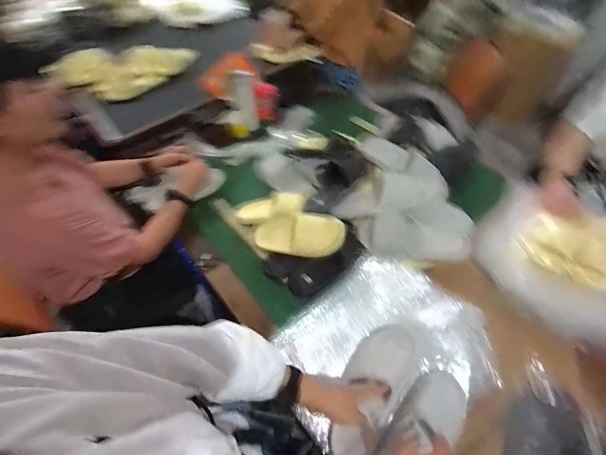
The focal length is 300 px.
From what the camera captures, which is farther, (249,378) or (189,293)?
(189,293)

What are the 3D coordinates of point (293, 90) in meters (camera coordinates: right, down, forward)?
(-0.040, -0.583, 1.299)

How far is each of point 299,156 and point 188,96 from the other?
0.536 m

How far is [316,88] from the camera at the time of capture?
1306mm

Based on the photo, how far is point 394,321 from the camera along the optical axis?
2.341 ft

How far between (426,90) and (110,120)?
1.503m

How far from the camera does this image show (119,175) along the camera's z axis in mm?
969

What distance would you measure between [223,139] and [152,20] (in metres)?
0.854

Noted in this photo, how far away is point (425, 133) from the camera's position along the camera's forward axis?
1.009m

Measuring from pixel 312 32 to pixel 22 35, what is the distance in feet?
4.745

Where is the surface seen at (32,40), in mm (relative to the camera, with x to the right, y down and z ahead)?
(-1354, -937, 1523)

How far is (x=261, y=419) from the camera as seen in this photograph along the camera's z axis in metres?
0.441

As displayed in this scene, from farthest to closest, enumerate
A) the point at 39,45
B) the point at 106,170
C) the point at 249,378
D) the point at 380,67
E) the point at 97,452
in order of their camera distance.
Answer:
the point at 380,67, the point at 39,45, the point at 106,170, the point at 249,378, the point at 97,452

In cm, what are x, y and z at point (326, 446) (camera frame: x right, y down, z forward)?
(4.6, 43.4, 58.7)

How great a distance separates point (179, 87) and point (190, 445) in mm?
1254

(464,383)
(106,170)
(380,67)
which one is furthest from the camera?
(380,67)

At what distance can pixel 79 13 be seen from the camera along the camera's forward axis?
145.8cm

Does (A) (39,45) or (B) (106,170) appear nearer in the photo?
(B) (106,170)

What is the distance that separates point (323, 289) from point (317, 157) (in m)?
0.436

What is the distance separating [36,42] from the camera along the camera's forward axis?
1.548 metres

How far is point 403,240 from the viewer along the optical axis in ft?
2.477

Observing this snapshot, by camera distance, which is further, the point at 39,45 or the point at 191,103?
the point at 39,45

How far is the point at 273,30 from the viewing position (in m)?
1.693
